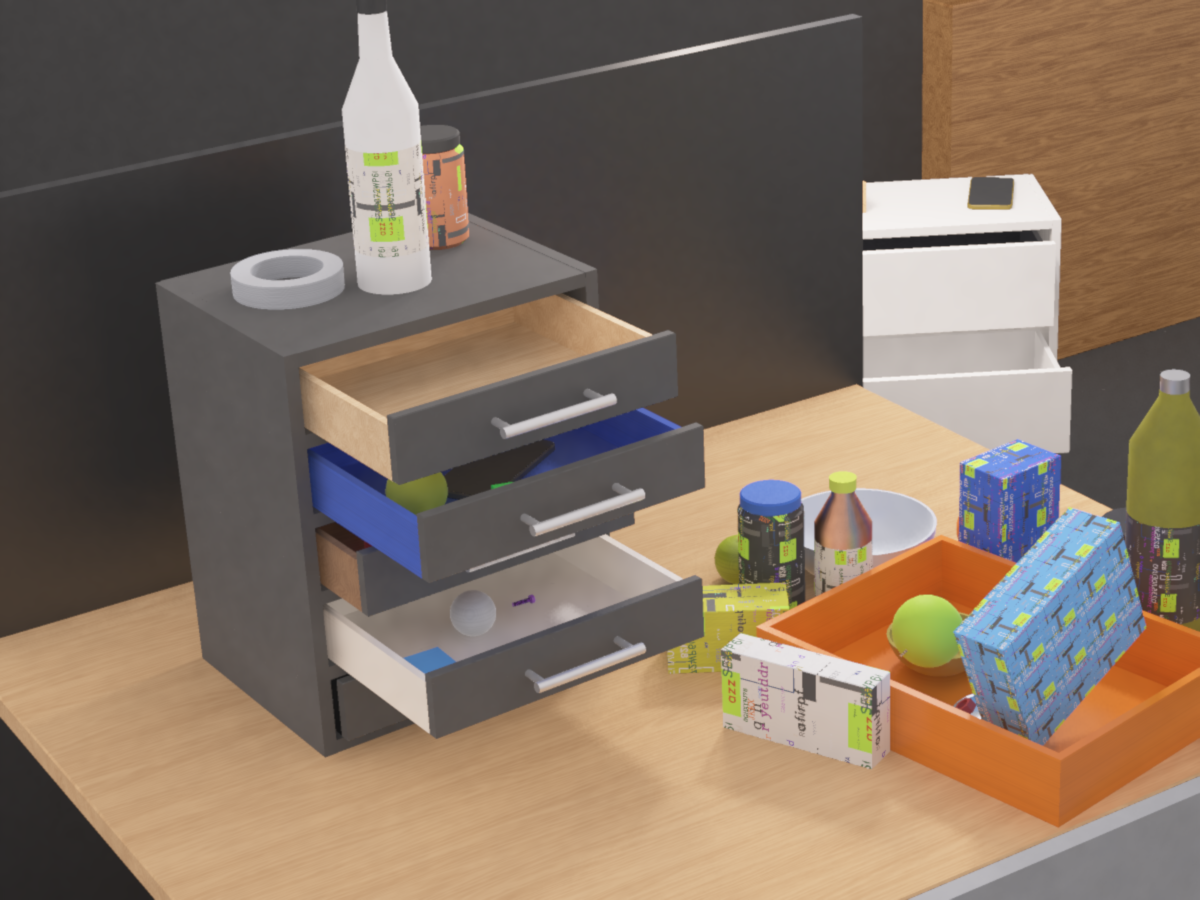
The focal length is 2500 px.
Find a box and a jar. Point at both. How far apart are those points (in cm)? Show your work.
Box: at (806, 700), depth ≈ 252.1 cm
Jar: at (772, 537), depth ≈ 274.8 cm
Gap across the image ≈ 15.8 cm
Depth gap = 274.8 - 252.1 = 22.7 cm
Straight-line distance = sqrt(gap across the image^2 + depth gap^2) = sqrt(15.8^2 + 22.7^2) = 27.7 cm
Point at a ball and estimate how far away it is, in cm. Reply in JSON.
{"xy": [473, 613], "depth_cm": 255.8}
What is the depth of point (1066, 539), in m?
2.488
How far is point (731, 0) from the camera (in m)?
5.461
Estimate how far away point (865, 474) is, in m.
3.160
